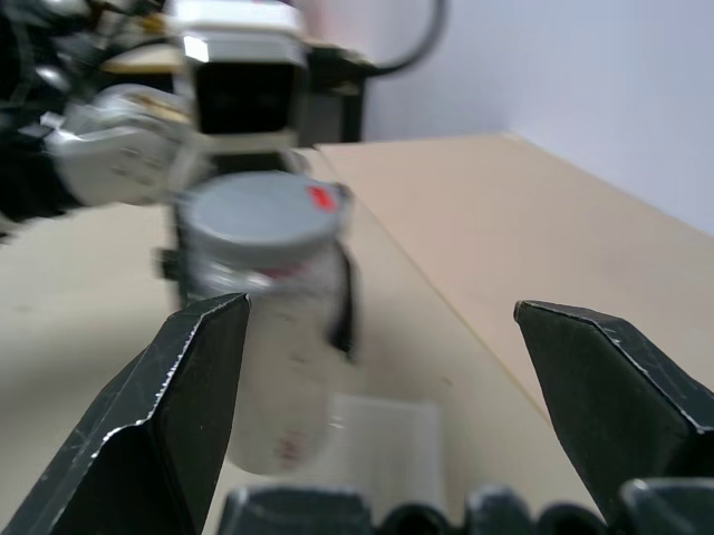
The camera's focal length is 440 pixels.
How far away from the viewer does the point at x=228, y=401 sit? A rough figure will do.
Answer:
9 cm
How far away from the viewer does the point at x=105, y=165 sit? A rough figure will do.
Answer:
23 cm
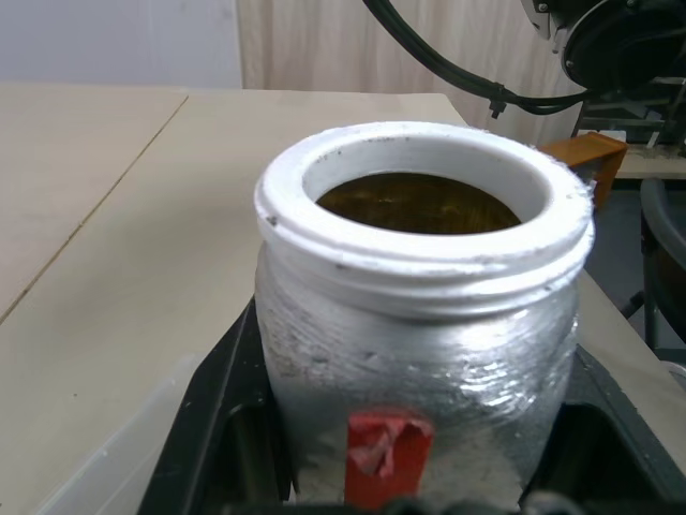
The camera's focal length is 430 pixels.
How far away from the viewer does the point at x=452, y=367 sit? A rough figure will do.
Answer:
5 cm
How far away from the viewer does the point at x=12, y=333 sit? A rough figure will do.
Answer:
24 cm
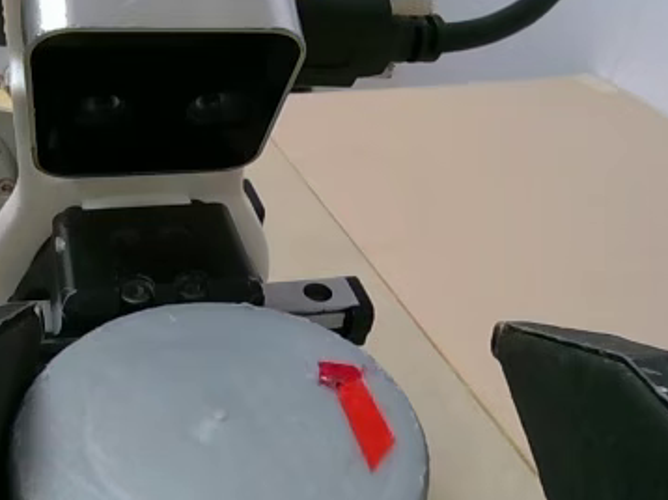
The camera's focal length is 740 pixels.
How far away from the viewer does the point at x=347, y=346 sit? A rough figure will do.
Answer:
10 cm
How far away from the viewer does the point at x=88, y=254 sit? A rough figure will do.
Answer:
13 cm
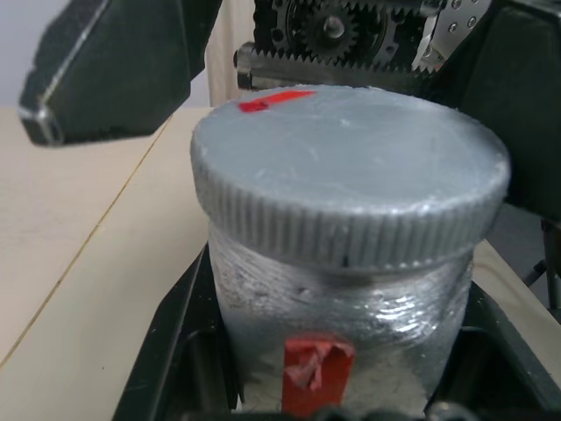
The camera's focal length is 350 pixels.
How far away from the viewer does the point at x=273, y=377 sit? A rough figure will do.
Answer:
6 cm
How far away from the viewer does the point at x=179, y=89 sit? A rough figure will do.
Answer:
8 cm
